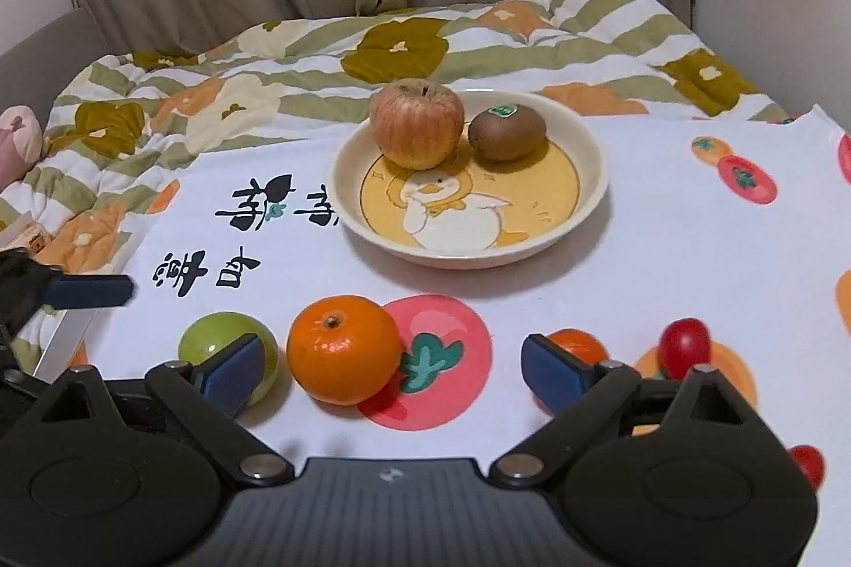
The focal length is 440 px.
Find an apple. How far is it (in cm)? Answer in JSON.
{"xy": [416, 117], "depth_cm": 29.2}
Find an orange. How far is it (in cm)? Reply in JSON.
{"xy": [345, 349], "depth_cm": 20.0}
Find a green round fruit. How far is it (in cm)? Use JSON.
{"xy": [211, 334], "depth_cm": 20.3}
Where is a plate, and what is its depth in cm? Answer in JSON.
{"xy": [462, 215], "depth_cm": 29.5}
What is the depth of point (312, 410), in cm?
22.0
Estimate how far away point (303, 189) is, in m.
0.364
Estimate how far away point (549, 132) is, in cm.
33.0
